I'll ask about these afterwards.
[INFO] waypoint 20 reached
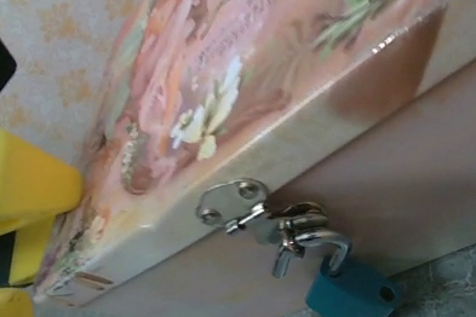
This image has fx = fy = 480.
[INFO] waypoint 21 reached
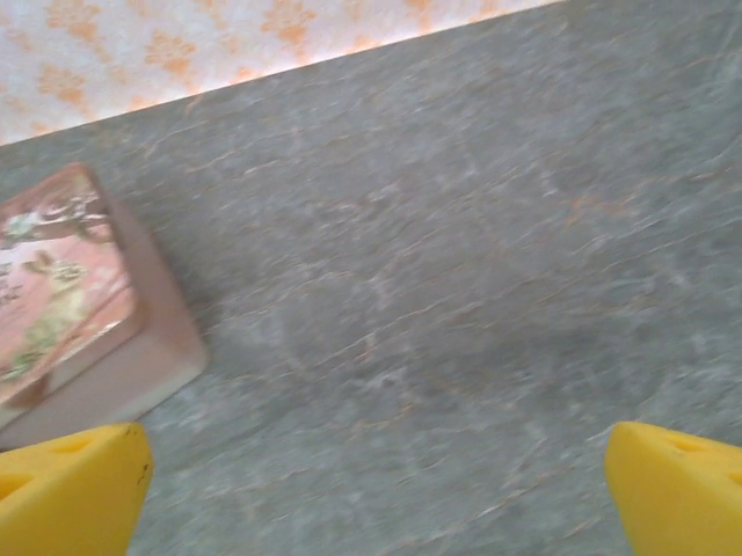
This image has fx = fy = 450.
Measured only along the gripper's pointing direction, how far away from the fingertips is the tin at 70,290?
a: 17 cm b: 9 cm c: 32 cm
a: 17 cm
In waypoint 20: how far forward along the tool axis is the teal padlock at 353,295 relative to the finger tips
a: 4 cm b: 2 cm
a: 4 cm
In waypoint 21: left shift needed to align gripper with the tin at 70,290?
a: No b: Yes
b: Yes
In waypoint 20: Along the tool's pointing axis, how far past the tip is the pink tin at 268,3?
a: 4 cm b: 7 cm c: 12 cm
b: 7 cm
